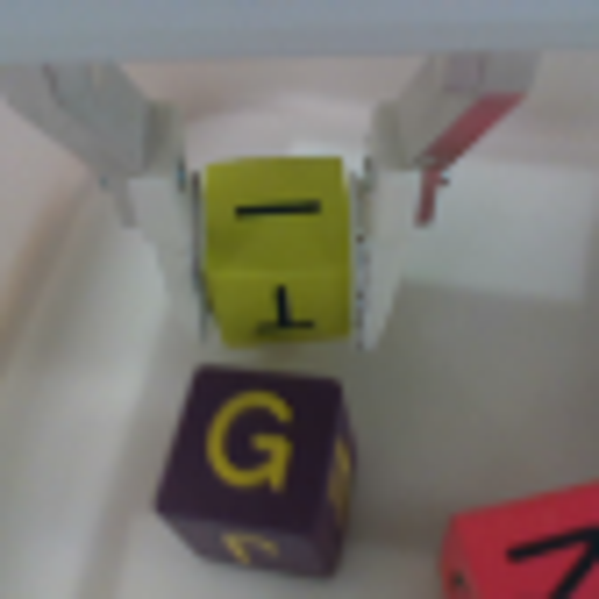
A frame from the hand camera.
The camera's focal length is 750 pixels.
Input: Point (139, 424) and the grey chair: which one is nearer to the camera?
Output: Grey chair not found
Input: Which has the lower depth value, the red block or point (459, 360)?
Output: red block
